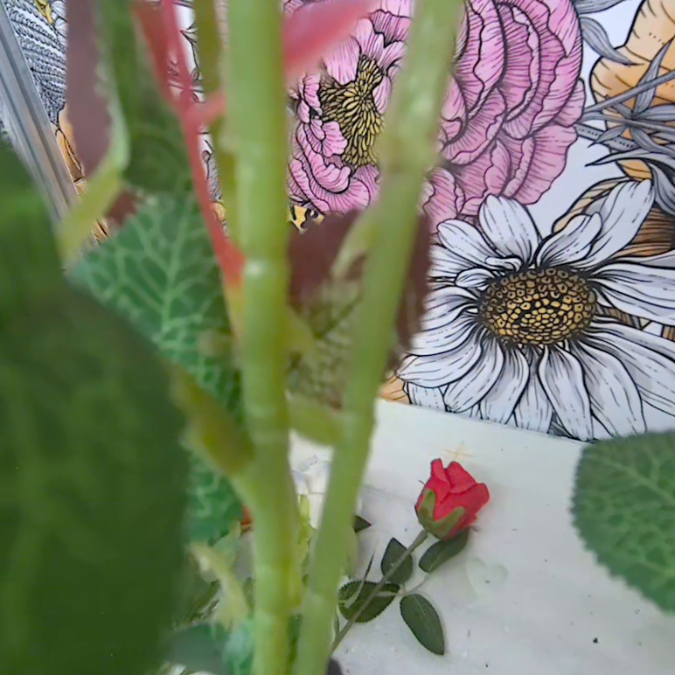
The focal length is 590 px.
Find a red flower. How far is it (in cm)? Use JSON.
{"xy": [450, 499], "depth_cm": 50.7}
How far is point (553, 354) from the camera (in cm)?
56.8
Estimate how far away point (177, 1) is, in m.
0.09
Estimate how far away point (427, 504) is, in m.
0.51
